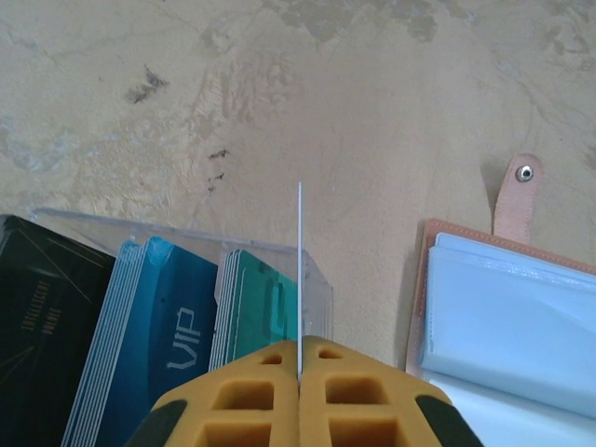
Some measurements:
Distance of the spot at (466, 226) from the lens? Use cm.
21.3 centimeters.
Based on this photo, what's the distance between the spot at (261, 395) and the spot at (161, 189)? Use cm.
16.0 centimeters.
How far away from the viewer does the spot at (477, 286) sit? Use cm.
18.2 centimeters.
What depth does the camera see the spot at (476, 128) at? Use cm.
25.1 centimeters.
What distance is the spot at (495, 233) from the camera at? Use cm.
21.3 centimeters.
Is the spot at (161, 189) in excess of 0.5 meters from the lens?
No.
